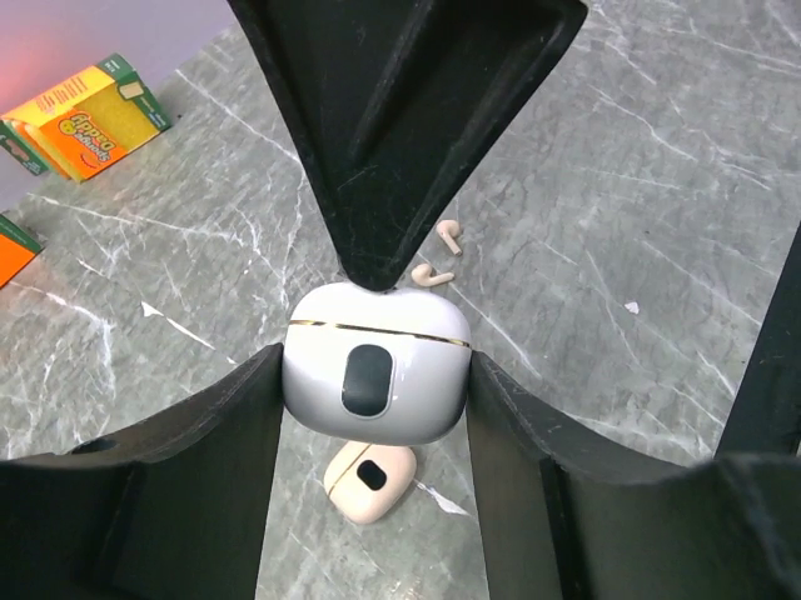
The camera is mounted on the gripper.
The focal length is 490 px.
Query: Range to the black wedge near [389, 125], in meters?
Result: ~0.107 m
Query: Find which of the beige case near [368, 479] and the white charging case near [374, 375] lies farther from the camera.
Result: the beige case
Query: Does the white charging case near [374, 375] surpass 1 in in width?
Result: yep
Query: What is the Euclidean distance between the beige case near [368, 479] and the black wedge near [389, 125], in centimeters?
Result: ~22.4 cm
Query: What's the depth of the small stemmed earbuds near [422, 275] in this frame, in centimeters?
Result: ~36.8 cm
